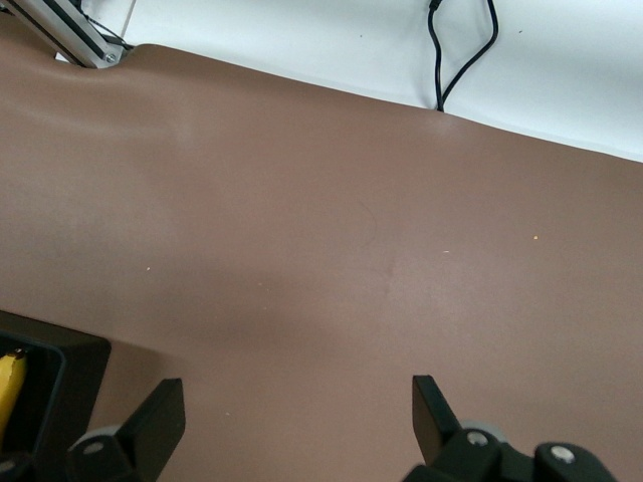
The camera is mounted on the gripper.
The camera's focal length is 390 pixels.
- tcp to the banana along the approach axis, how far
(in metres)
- Close to 0.266 m.
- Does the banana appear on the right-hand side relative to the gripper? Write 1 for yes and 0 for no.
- 0
